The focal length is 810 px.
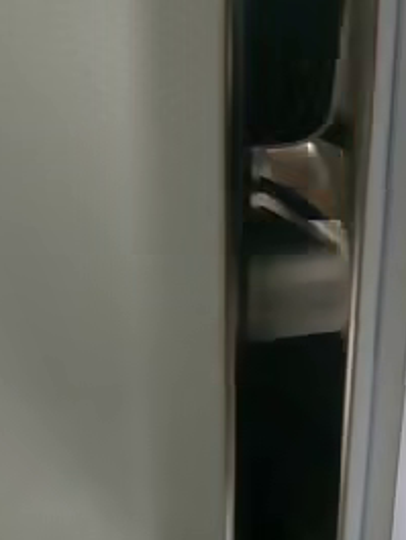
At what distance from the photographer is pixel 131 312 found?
0.336 ft

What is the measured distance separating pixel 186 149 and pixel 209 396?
1.30 inches

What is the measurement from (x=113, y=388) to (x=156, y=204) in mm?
26

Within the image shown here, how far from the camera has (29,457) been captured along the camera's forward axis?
4.38 inches

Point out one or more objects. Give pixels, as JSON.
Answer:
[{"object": "metal tray", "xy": [296, 115]}]

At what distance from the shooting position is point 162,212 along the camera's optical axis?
0.320 ft

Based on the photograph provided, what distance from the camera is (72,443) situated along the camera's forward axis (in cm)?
11.0

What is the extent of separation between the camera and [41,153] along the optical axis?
0.315 feet

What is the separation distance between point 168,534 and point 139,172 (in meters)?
0.052

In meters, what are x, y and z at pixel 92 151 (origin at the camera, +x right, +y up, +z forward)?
(-0.013, 0.014, 0.095)

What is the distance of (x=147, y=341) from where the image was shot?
0.340 ft

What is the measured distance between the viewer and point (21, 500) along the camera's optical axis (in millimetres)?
114

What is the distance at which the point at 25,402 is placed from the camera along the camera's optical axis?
4.26 inches

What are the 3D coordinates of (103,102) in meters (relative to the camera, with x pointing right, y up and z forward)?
(-0.011, 0.019, 0.093)

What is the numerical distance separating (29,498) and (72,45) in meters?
0.061
